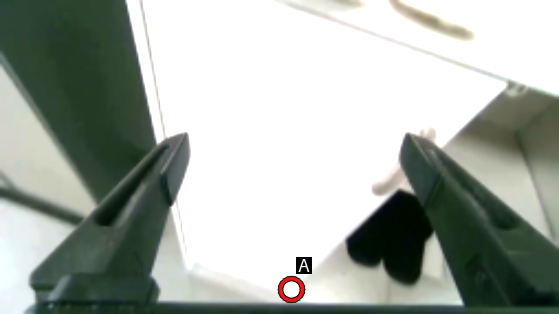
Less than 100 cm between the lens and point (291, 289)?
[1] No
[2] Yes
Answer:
[2] Yes
